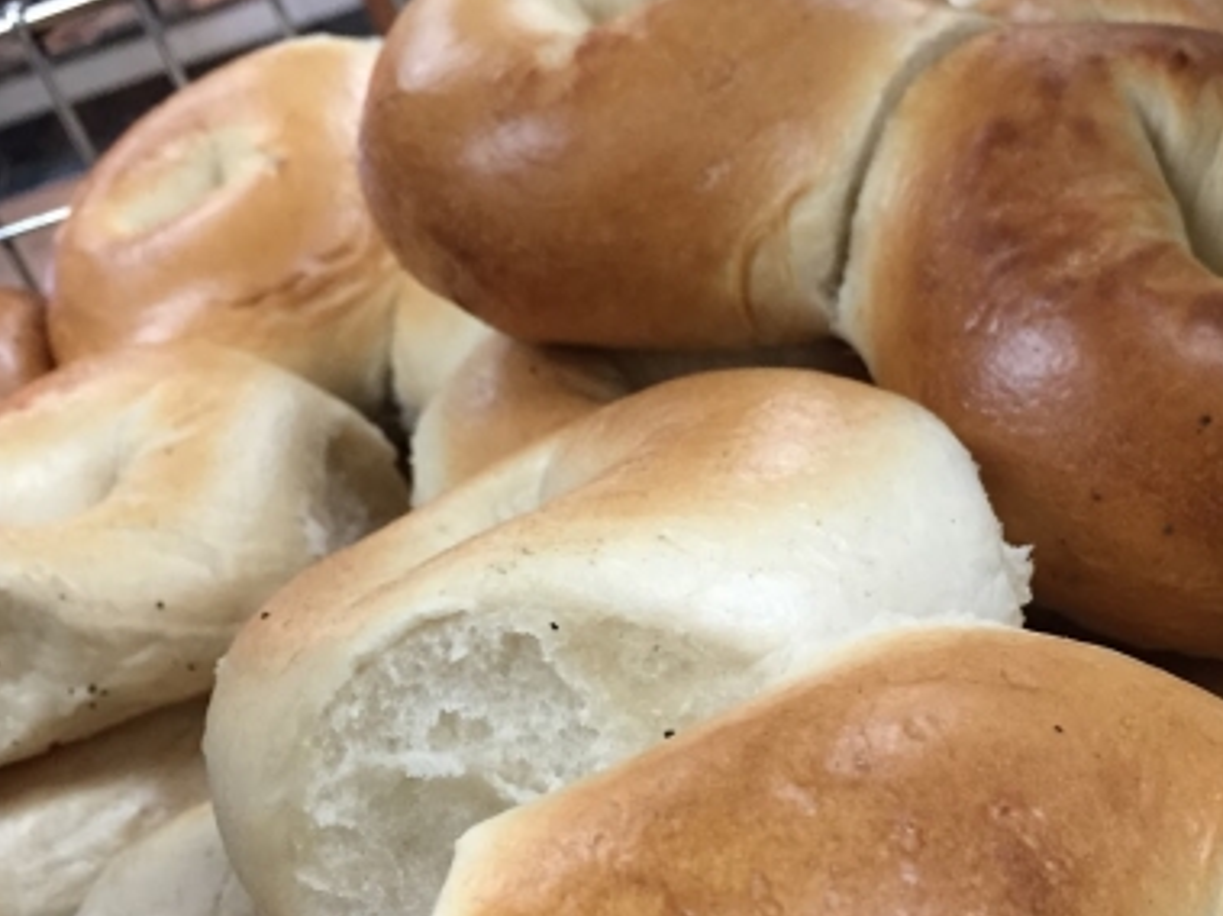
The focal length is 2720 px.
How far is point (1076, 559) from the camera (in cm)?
36.6
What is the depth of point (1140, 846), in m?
0.28
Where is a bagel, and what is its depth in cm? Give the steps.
Position in the image: (569, 637)
Edge pixels: (221, 830), (937, 424)
Size in the image = sqrt((937 - 221)**2 + (830 - 424)**2) = 823 px
Real size ~ 10.3 cm
Depth = focal length * real size / size in the image = 2720 * 10.3 / 823 = 34.0 cm
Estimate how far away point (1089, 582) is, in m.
0.37
